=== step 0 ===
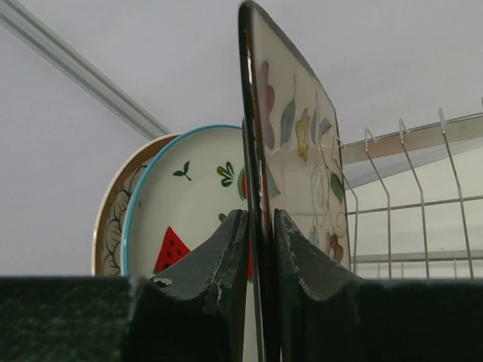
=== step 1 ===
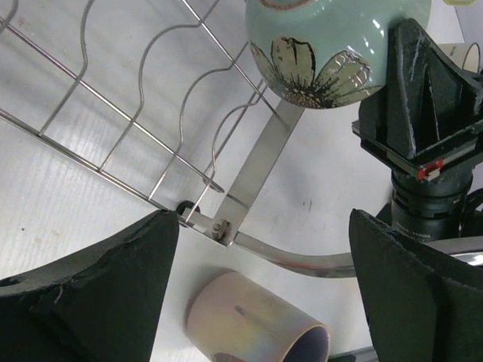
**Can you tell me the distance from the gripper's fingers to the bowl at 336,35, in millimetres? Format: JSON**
{"value_mm": 114}

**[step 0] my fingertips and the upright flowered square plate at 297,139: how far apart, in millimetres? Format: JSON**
{"value_mm": 48}

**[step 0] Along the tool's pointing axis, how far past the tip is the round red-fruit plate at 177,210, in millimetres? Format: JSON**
{"value_mm": 42}

